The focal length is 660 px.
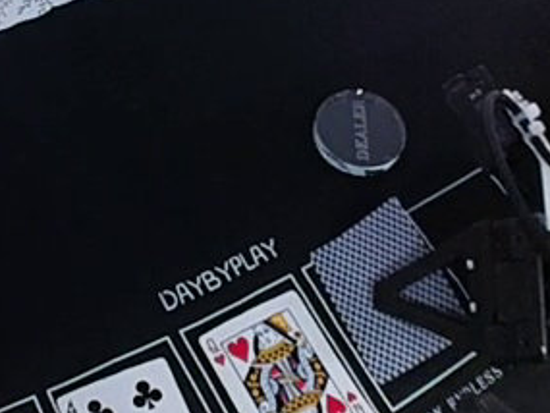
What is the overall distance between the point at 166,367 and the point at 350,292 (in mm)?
110

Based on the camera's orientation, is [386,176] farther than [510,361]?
Yes

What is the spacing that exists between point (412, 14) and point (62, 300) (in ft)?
1.071

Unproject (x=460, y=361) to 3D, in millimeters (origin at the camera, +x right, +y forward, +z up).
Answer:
(105, 359, -89)

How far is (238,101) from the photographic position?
41.9cm

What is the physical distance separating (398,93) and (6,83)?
0.867ft

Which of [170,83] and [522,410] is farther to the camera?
[170,83]

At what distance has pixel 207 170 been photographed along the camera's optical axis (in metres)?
0.393

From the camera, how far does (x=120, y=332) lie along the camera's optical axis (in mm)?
340

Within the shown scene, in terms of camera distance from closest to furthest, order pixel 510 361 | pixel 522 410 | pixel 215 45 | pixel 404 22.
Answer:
pixel 510 361
pixel 522 410
pixel 215 45
pixel 404 22

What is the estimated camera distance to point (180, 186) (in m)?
0.385

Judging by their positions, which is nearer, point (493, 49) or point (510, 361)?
point (510, 361)

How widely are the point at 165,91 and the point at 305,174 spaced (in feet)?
0.347

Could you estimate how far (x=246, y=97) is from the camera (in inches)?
16.63

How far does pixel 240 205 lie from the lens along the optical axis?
38.5 centimetres

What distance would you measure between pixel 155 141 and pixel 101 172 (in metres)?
0.039

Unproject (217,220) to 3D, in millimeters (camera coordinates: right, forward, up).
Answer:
(-33, 378, -8)

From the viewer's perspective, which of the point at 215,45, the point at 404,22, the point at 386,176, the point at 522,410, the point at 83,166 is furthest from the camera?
the point at 404,22

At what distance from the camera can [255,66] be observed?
43.5 centimetres

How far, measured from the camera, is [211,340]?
342 mm

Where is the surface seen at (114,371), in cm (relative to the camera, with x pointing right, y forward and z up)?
(-8.1, 33.0, -8.8)

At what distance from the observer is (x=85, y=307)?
0.343 m

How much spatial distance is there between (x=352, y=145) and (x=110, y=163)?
0.489 feet
